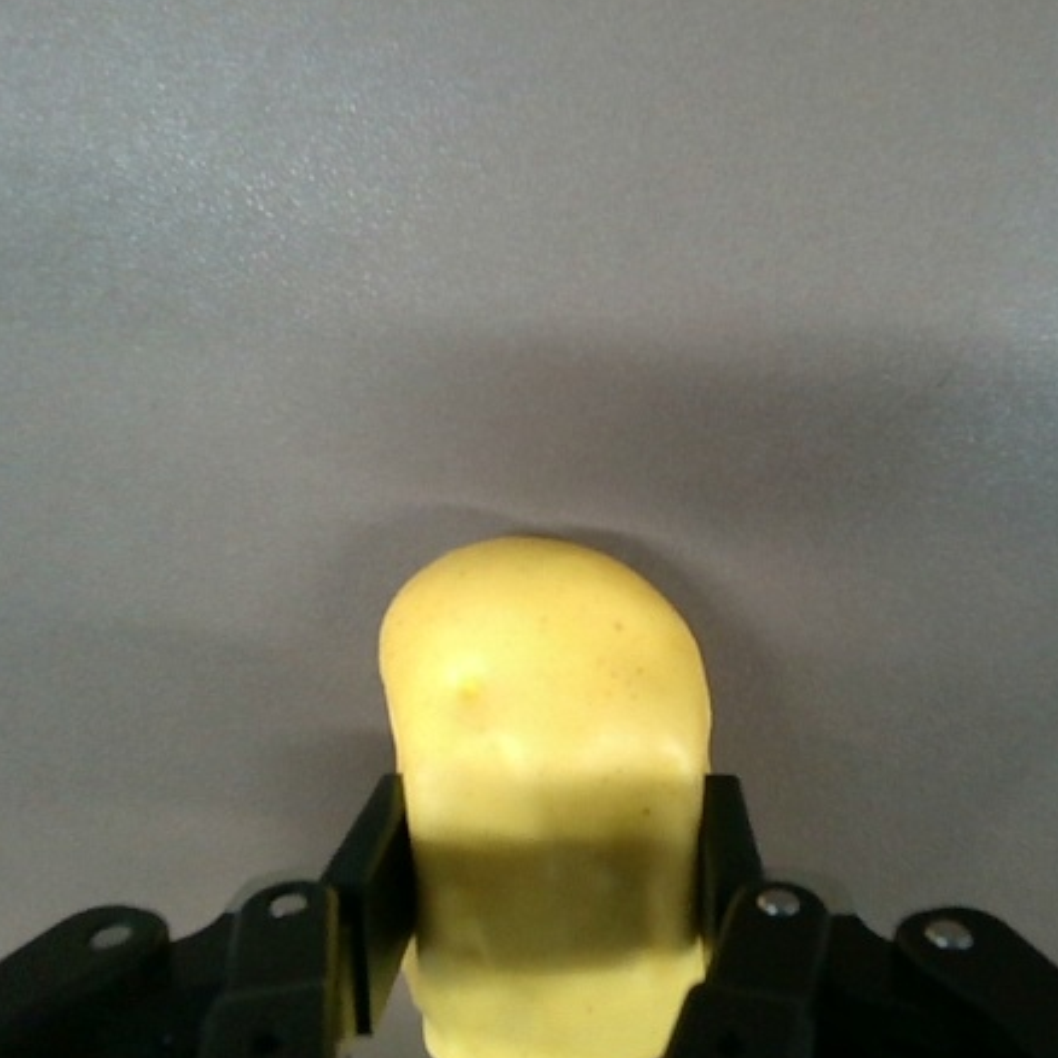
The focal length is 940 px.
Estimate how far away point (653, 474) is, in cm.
16.5
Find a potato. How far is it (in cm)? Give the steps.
Position in the image: (544, 677)
Opposite edges: (409, 822), (700, 795)
Size in the image = sqrt((700 - 409)^2 + (822 - 795)^2) = 292 px
Real size ≈ 4.4 cm
Depth = focal length * real size / size in the image = 940 * 4.4 / 292 = 14.2 cm
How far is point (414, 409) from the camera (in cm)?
16.2
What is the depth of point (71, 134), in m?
0.15
